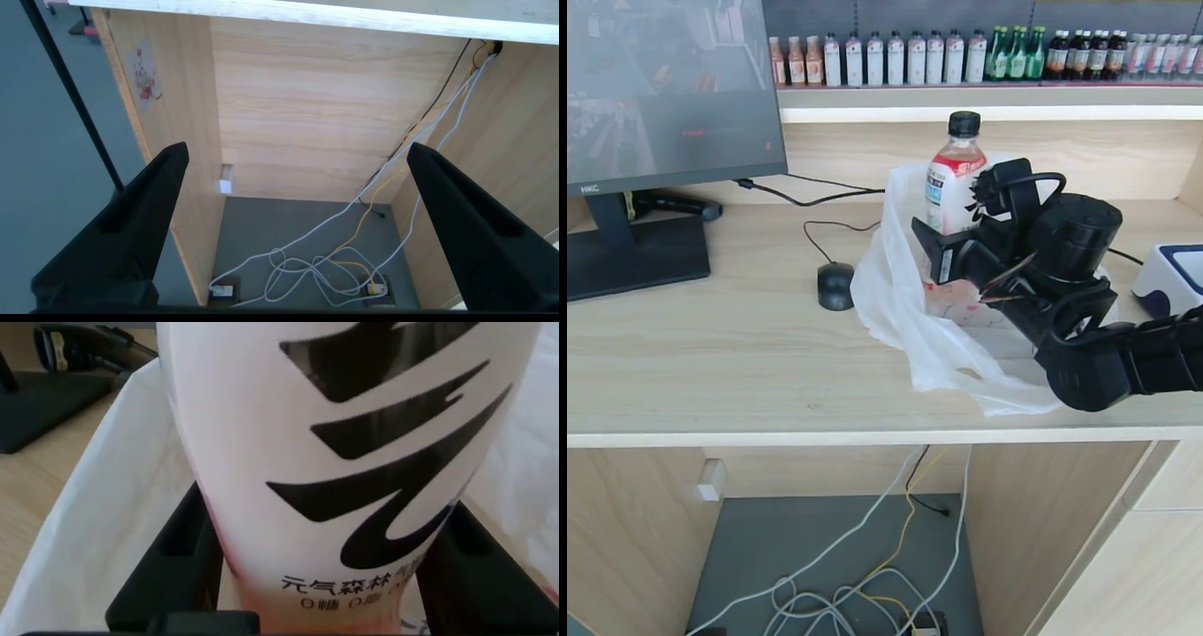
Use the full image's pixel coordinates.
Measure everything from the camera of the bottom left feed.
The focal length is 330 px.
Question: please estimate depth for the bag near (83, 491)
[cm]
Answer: 9.4 cm.

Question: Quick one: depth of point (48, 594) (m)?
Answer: 0.084 m.

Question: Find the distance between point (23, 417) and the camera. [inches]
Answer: 13.2 in.

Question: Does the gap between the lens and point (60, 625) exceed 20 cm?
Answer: No.

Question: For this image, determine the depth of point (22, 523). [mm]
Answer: 228 mm.

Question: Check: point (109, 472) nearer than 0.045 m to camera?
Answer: No.

